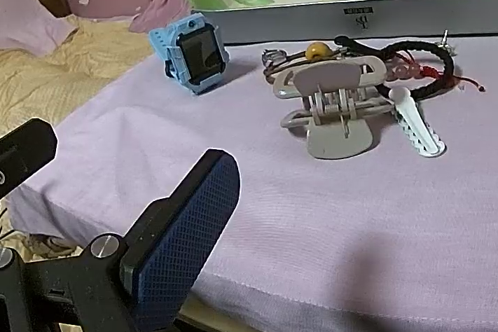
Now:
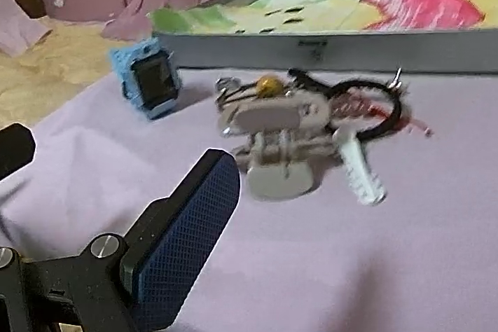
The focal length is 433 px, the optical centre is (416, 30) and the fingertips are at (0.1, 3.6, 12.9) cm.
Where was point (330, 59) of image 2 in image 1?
[375, 26]
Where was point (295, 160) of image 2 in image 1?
[354, 119]
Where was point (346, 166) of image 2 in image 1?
[404, 122]
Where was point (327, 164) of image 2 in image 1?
[385, 121]
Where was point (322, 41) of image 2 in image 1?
[368, 8]
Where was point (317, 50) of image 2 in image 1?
[363, 17]
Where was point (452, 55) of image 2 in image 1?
[495, 17]
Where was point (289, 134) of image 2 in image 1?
[348, 92]
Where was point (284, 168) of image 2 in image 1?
[343, 127]
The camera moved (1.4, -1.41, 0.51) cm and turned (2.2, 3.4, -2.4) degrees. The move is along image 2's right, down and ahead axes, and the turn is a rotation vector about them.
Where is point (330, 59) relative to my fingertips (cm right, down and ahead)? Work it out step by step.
Same point in image 1: (375, 26)
Lens distortion: small
Corrected for the turn = (375, 26) rotated by (-2.2, -3.4, 2.4) degrees = (349, 40)
Disparity in x = 349 − 330 = 19 px
Pixels from centre = 349 − 416 = -67 px
Depth = (focal length × move right − pixels from centre × move ahead) ÷ disparity = (433 × 1.4 − (-67) × 0.51) ÷ 19 = (606.2 − (-34.17)) ÷ 19 = 640.37 ÷ 19 = 33.7 cm
Right of the camera = (x − centre x) × depth ÷ focal length = (330 − 416) × 33.7 ÷ 433 = -6.7 cm
Down from the camera = (y − centre y) × depth ÷ focal length = (59 − 30) × 33.7 ÷ 433 = 2.3 cm
Offset = (right, down, depth) − fingertips = (-6.7, 2.3, 33.7) − (0.1, 3.6, 12.9) = (-6.8, -1.3, 20.8) cm
Between the fingers? no
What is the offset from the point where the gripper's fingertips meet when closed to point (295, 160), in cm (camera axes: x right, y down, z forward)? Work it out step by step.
Same point in image 1: (354, 119)
Lens distortion: too large to triangulate
Estimated depth ≈ 20.2 cm
Right of the camera ≈ -6.0 cm
Down from the camera ≈ 6.5 cm
Offset = (right, down, depth) − fingertips = (-6.0, 6.5, 20.2) − (0.1, 3.6, 12.9) = (-6.1, 2.9, 7.3) cm
Between the fingers? no
